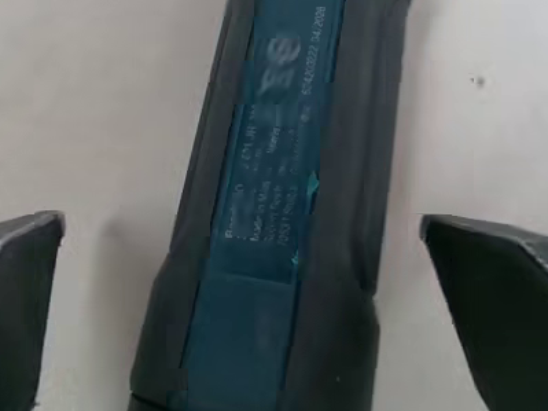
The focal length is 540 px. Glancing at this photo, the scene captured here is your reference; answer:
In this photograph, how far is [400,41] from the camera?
0.102m

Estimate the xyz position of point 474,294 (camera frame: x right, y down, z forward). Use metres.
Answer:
(0.032, 0.014, 0.092)

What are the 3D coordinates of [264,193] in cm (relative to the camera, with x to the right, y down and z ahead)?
(-0.1, -0.2, 8.5)

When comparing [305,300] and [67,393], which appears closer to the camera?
[305,300]

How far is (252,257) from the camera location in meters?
0.082

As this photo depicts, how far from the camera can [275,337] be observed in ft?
0.258

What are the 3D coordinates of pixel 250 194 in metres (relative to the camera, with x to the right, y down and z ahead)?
(-0.004, -0.002, 0.085)

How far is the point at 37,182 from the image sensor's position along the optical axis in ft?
0.388

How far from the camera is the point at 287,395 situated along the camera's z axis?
3.04 inches

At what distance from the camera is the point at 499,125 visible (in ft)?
0.395

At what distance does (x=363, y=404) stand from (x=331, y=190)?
32mm

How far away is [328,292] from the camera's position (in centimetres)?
8.2

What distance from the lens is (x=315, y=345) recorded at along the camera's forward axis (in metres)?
0.080

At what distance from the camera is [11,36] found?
0.420 feet

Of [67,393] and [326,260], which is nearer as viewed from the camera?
[326,260]

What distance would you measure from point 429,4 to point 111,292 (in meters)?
0.096

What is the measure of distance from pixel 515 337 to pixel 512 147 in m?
0.051

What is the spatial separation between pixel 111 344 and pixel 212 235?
0.041 m

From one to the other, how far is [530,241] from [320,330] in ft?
0.105

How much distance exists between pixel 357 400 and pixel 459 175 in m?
0.056

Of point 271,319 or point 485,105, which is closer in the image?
point 271,319
